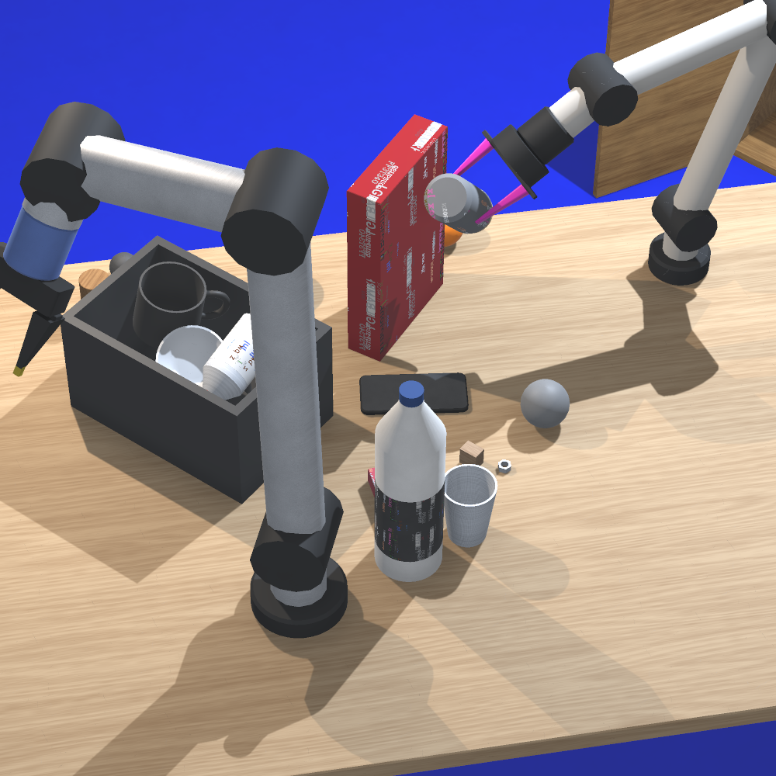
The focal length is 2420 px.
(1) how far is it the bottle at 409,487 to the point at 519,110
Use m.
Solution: 2.22 m
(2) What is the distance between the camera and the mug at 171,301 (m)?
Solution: 3.28 m
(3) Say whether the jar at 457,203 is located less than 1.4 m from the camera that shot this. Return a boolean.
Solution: false
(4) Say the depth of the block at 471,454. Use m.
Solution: 3.22 m
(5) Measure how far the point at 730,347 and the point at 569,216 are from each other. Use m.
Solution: 0.35 m
